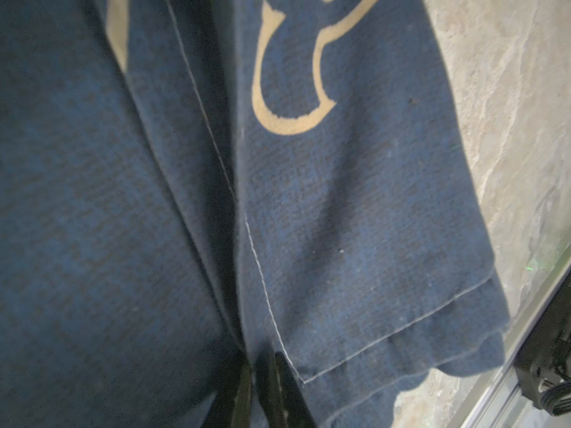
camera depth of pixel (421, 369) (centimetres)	11
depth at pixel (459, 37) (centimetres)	12
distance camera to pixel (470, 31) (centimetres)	13
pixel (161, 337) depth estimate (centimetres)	7
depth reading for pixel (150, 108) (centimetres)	6
